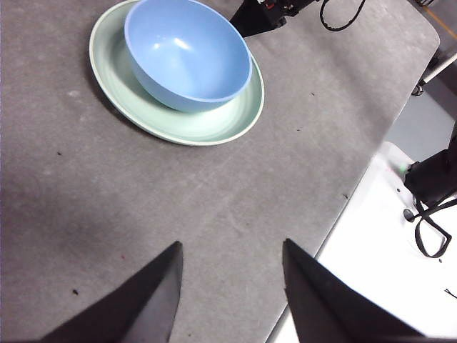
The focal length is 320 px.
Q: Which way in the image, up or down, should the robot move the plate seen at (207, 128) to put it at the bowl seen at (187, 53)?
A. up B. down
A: A
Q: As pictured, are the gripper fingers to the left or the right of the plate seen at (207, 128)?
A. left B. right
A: B
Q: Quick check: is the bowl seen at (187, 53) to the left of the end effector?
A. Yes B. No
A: A
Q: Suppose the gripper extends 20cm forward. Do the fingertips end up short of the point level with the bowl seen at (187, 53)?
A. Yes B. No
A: A
